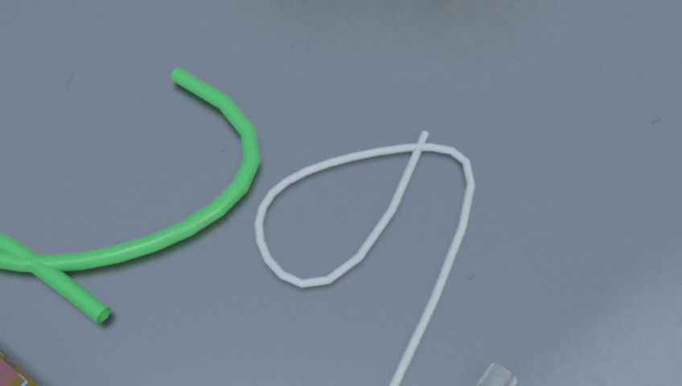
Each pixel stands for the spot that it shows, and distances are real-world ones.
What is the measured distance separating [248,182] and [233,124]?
0.099 ft

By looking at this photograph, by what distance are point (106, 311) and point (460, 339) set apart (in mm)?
132

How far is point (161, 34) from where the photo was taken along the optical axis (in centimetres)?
34.9

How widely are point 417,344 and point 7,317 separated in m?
0.153

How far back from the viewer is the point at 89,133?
1.057ft

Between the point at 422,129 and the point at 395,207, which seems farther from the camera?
the point at 422,129

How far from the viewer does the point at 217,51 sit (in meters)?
0.343

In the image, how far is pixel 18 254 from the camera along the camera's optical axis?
287 mm

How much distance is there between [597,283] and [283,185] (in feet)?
0.419

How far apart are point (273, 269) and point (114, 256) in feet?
0.199

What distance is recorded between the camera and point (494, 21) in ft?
1.145

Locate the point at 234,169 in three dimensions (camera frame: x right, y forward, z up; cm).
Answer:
(-4.4, 31.2, 1.0)

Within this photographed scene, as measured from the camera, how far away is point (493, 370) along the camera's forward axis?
0.259 meters

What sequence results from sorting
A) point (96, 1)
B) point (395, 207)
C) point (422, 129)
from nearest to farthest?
1. point (395, 207)
2. point (422, 129)
3. point (96, 1)

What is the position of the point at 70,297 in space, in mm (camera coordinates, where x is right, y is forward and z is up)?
(-101, 279, -39)

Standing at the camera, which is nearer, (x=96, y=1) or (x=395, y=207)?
(x=395, y=207)

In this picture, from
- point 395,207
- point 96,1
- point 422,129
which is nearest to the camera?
point 395,207

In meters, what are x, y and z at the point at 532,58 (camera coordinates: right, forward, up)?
(0.086, 0.338, 0.061)

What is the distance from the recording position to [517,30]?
13.62 inches

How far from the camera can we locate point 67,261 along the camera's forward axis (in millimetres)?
285

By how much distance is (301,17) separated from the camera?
0.353 metres

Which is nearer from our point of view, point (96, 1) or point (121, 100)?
point (121, 100)

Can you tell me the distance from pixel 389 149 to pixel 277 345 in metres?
0.093
